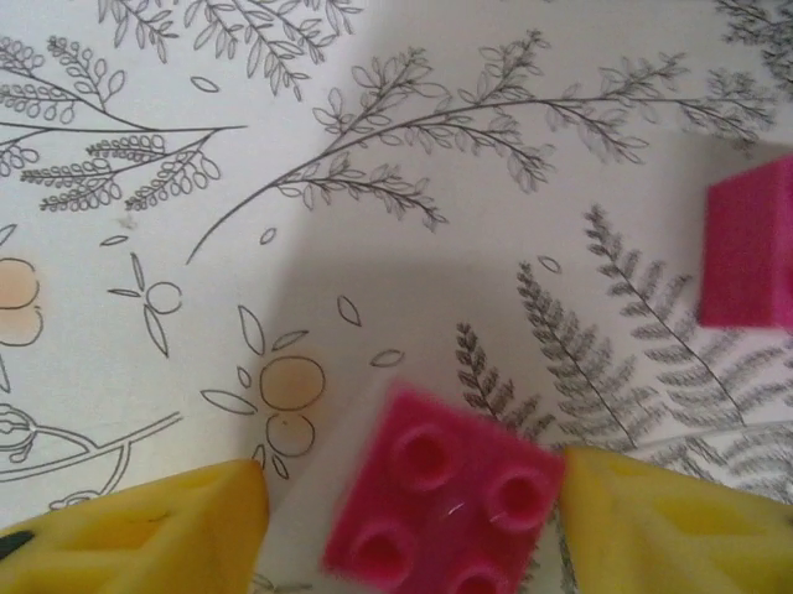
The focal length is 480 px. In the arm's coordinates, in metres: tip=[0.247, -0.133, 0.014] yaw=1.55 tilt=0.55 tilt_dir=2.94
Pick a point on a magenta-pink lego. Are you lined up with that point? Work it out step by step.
Magenta-pink lego: pixel (440, 495)
Where the gripper would land: (410, 474)
Error right in the picture ≈ 0.004 m
Error up in the picture ≈ 0.000 m
Picture right, in the arm's axes = (cos(yaw), sin(yaw)) = (cos(1.55), sin(1.55)) = (0.021, 1.000)
Picture up, in the arm's axes = (-sin(yaw), cos(yaw)) = (-1.000, 0.021)
Move = error right × picture right + error up × picture up = 0.004 × (0.021, 1.000) + 0.000 × (-1.000, 0.021) = (0.000, 0.004) m
New position = tip + move = (0.247, -0.133) + (0.000, 0.004) = (0.247, -0.129) m
Distance to move = √(0.000² + 0.004²) = 0.004 m
Lined up (within 0.02 m)? 0.004 < 0.02, so yes
